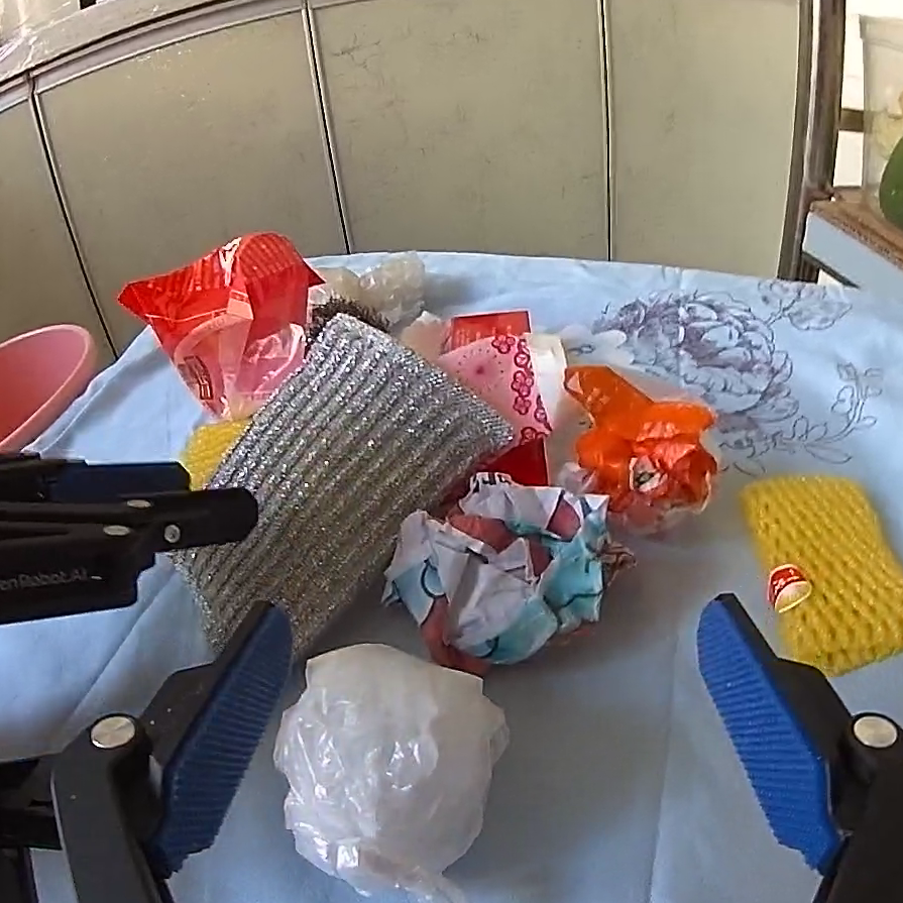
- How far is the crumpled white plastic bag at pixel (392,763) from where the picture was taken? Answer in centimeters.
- Approximately 12.2 cm
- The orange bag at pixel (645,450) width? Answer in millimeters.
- Approximately 43 mm
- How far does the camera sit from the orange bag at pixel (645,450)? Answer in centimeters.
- Approximately 20.3 cm
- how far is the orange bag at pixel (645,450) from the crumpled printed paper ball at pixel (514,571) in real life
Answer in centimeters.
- Approximately 6.3 cm
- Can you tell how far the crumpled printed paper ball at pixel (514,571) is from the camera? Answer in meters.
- Approximately 0.175 m
